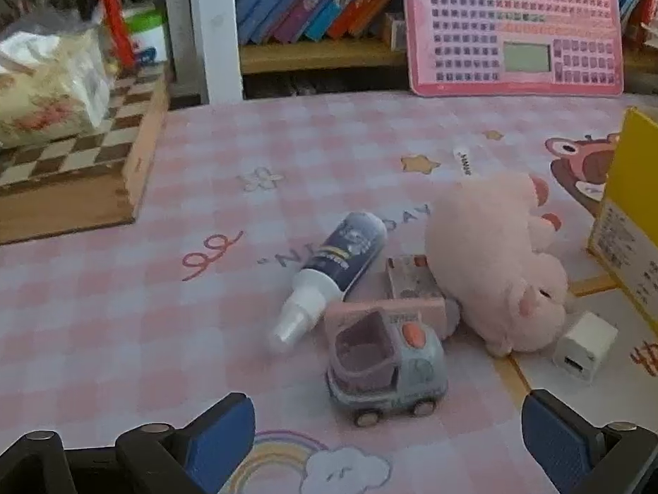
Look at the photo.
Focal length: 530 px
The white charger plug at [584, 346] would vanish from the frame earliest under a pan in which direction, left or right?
Left
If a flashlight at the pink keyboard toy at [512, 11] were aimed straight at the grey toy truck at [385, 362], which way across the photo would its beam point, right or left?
Left
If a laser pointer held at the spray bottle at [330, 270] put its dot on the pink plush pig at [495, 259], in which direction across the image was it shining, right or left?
Right
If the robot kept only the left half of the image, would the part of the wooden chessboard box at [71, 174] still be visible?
Yes
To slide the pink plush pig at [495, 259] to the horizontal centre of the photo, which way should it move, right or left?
Left
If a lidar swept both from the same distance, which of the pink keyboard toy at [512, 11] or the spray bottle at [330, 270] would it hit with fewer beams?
The spray bottle
